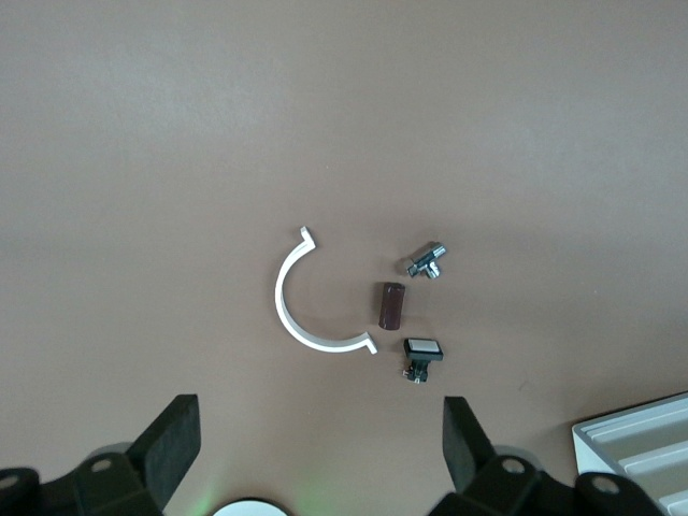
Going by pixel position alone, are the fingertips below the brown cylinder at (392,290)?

Yes.

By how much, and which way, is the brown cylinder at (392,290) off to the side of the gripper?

7.0 centimeters to the right.

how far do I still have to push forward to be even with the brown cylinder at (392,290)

39.2 centimeters.

